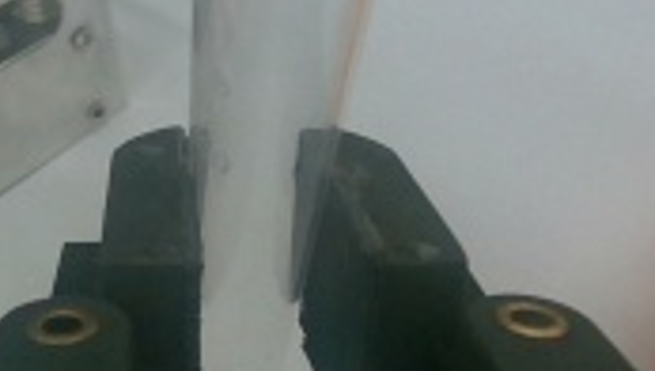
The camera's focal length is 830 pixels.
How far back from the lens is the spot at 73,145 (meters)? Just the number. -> 0.280
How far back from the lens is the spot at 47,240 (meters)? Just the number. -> 0.250
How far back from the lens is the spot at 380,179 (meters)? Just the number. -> 0.093
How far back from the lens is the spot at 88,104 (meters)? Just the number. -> 0.277
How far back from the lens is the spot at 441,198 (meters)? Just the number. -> 0.265
